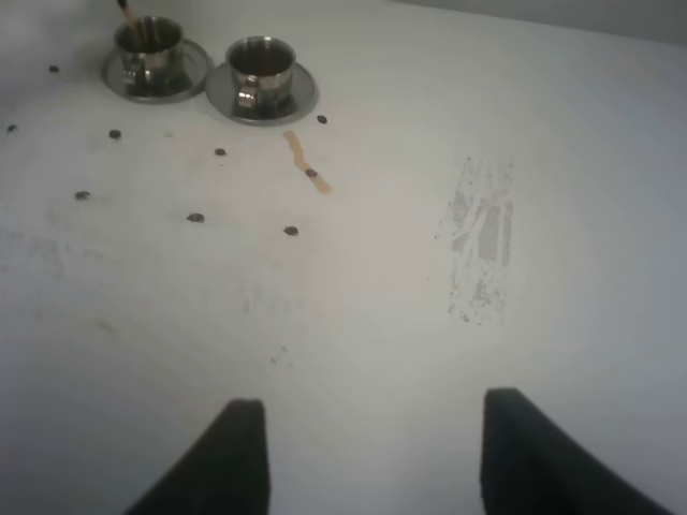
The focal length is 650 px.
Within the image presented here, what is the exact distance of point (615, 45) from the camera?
2.240 ft

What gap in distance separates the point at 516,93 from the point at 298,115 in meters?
0.209

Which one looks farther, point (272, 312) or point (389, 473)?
point (272, 312)

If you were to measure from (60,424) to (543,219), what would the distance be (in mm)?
371

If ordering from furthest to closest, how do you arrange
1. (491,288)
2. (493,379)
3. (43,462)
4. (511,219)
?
(511,219)
(491,288)
(493,379)
(43,462)

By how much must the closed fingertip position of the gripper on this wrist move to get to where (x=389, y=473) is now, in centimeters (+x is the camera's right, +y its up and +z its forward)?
(2.2, -9.5, 26.0)

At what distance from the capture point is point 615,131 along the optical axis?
23.39 inches

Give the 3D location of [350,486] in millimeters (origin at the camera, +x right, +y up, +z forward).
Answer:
(3, -130, 374)

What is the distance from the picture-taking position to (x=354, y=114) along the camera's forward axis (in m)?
0.585

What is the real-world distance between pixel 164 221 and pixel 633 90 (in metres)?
0.457

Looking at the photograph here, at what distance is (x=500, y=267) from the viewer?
0.484m

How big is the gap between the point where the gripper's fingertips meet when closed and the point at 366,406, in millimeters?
292

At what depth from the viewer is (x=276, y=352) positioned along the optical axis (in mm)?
425

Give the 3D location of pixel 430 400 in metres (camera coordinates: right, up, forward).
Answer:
(0.053, -0.089, 0.411)

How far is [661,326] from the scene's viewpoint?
18.13 inches

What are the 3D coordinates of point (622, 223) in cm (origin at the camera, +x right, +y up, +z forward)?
(21.8, 2.8, 52.1)

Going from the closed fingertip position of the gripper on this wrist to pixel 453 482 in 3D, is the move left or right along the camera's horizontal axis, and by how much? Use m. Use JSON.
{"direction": "right", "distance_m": 0.060}

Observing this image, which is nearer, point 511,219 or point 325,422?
point 325,422

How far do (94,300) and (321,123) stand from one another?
246 mm

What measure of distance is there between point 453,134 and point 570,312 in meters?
0.197

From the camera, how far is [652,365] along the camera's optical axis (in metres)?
0.440

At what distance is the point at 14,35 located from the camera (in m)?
0.619

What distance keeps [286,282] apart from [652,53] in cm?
47.6

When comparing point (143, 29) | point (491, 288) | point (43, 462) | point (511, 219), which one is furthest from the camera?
point (143, 29)

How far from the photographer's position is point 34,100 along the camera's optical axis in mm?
564

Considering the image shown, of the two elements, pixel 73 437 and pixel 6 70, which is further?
pixel 6 70

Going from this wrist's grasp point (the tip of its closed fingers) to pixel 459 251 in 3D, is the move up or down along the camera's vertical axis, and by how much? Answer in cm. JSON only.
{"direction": "up", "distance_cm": 3.5}
